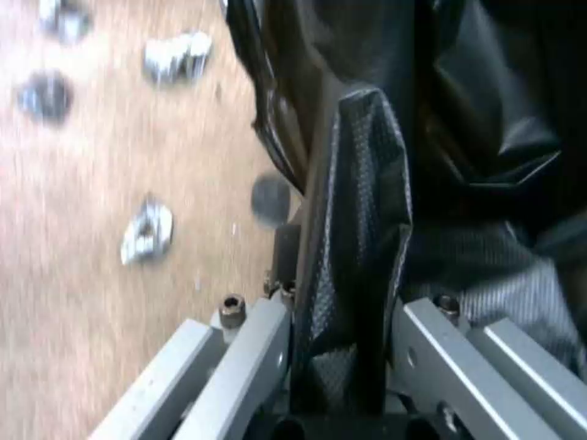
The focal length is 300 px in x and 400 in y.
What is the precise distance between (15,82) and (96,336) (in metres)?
0.25

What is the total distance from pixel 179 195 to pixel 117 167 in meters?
0.08

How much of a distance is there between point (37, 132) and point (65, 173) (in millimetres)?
51

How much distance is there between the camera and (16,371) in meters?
0.31

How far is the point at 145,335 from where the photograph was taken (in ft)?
1.09

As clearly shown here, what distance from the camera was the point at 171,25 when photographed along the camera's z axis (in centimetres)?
41.3

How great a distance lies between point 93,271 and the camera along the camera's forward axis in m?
0.34

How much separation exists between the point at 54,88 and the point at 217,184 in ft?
0.72

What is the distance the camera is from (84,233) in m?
0.34

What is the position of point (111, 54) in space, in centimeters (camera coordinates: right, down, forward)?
(-24.0, -16.8, 39.3)

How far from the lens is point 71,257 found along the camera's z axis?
33.3 centimetres

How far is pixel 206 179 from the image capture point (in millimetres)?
376

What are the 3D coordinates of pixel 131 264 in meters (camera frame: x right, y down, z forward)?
(-0.185, 0.036, 0.344)

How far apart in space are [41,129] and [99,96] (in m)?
0.07

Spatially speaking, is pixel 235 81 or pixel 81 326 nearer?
pixel 81 326

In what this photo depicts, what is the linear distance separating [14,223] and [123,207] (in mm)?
110

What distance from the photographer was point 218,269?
0.36 metres

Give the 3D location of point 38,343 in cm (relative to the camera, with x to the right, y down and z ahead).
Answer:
(-27.1, 9.7, 31.5)

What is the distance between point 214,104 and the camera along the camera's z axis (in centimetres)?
40.6
